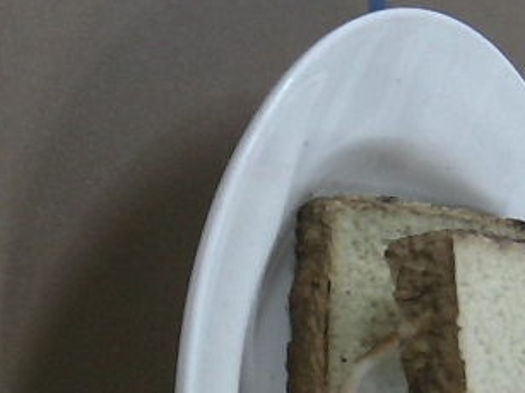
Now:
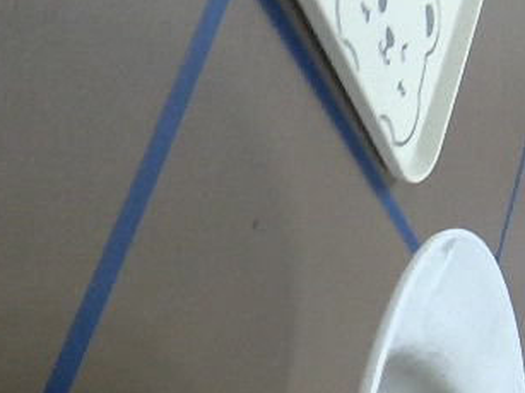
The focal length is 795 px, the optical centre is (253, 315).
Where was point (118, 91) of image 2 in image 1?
out of view
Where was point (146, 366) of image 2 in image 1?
hidden
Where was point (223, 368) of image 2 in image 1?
hidden
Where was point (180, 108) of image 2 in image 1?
out of view
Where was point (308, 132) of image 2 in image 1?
out of view
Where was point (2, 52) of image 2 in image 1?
out of view
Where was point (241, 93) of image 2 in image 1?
out of view
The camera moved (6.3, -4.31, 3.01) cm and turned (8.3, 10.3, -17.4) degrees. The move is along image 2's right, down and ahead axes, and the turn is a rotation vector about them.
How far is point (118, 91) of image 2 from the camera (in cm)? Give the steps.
In image 1: out of view, so can't triangulate
Depth by eye ≈ 24.8 cm
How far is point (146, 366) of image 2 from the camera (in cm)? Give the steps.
In image 1: hidden, so can't triangulate
Depth by eye ≈ 27.6 cm
